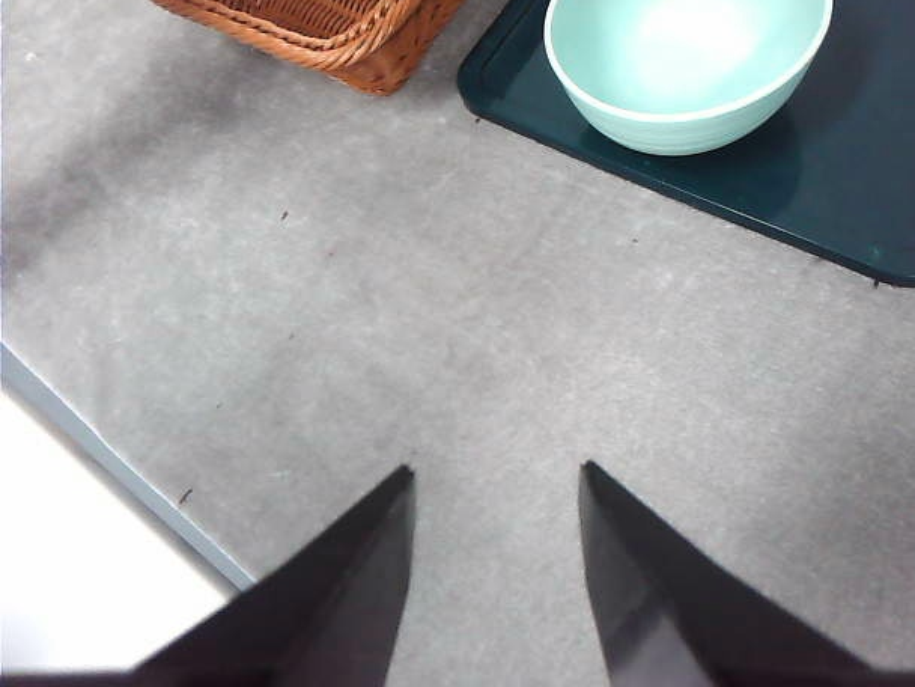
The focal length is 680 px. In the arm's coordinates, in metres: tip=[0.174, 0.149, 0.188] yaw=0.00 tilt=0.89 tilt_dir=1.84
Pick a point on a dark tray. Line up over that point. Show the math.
Dark tray: pixel (851, 175)
Spot straight below the gripper: (624, 590)
Error right in the image ≈ 0.115 m
Error up in the image ≈ 0.170 m
Image right, in the arm's axes = (cos(yaw), sin(yaw)) = (cos(0.00), sin(0.00)) = (1.000, 0.000)
Image up, in the arm's axes = (-sin(yaw), cos(yaw)) = (0.000, 1.000)
Move = error right × image right + error up × image up = 0.115 × (1.000, 0.000) + 0.170 × (0.000, 1.000) = (0.115, 0.170) m
New position = tip + move = (0.174, 0.149) + (0.115, 0.170) = (0.289, 0.319) m
Length of the move = √(0.115² + 0.170²) = 0.205 m
Lined up already (within 0.02 m)? 0.205 ≥ 0.02, so no
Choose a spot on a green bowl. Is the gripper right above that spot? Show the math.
Green bowl: pixel (677, 58)
Spot straight below the gripper: (624, 590)
Error right in the image ≈ 0.049 m
Error up in the image ≈ 0.252 m
Image right, in the arm's axes = (cos(yaw), sin(yaw)) = (cos(0.00), sin(0.00)) = (1.000, 0.000)
Image up, in the arm's axes = (-sin(yaw), cos(yaw)) = (0.000, 1.000)
Move = error right × image right + error up × image up = 0.049 × (1.000, 0.000) + 0.252 × (0.000, 1.000) = (0.049, 0.252) m
New position = tip + move = (0.174, 0.149) + (0.049, 0.252) = (0.223, 0.401) m
Length of the move = √(0.049² + 0.252²) = 0.257 m
Lined up (within 0.02 m)? 0.257 ≥ 0.02, so no
